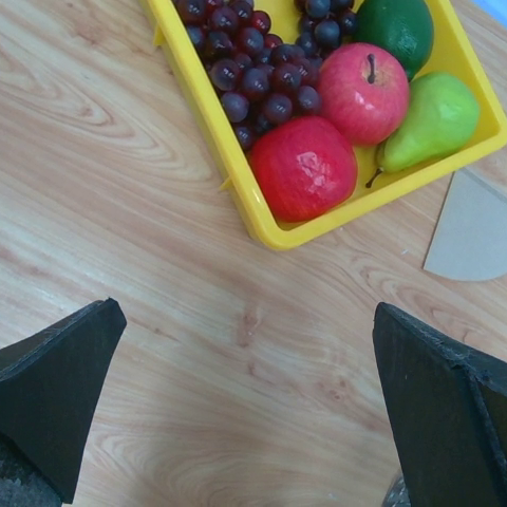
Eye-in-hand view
Along where the gripper points, the separation between its tips and the yellow tray @ 453,58 is 29.6 cm.
Measured left/right from the fingertips, the yellow tray @ 453,58 sits 17.8 cm right.
